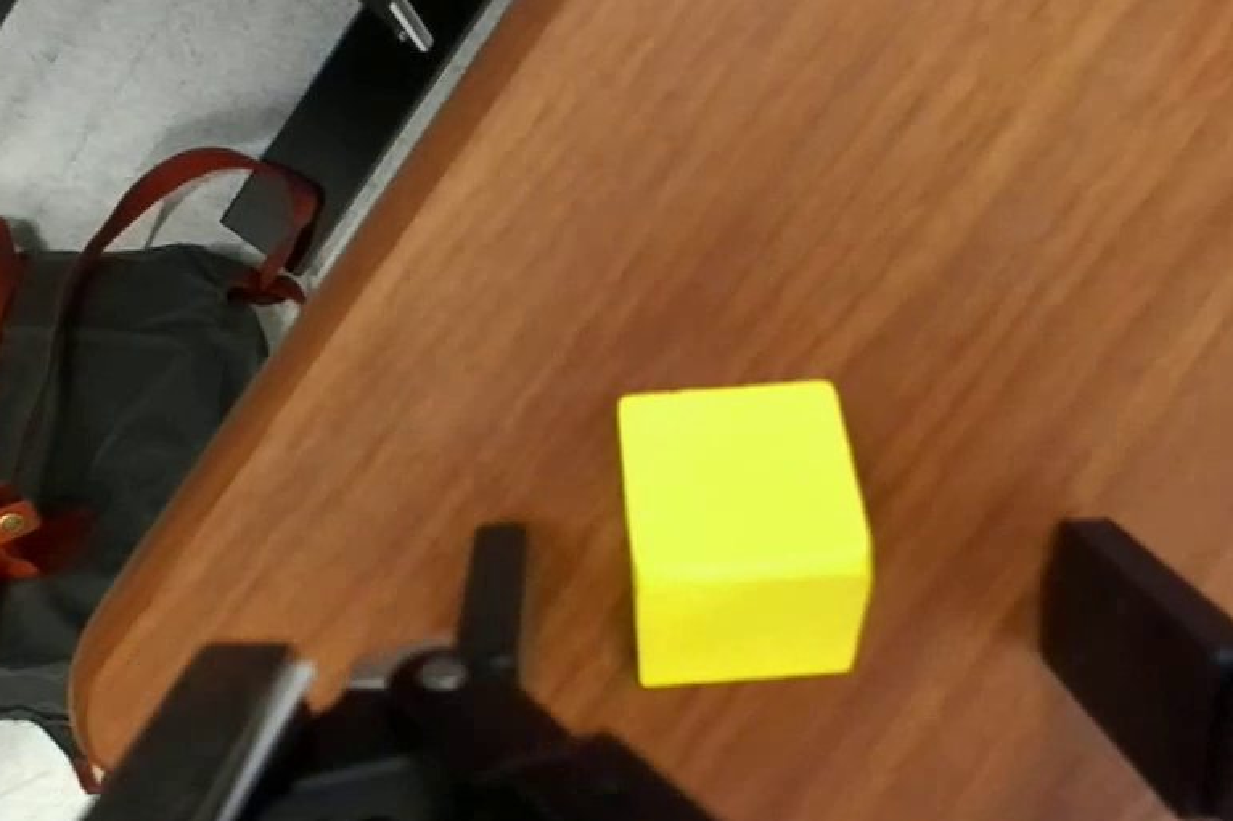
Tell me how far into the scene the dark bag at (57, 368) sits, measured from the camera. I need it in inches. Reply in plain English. The depth is 27.9 in.
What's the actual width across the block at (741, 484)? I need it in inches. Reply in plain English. Probably around 1.2 in.
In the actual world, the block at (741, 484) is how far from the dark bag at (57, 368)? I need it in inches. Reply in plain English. roughly 26.0 in
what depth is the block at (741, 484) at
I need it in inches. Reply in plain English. Maybe 5.9 in.
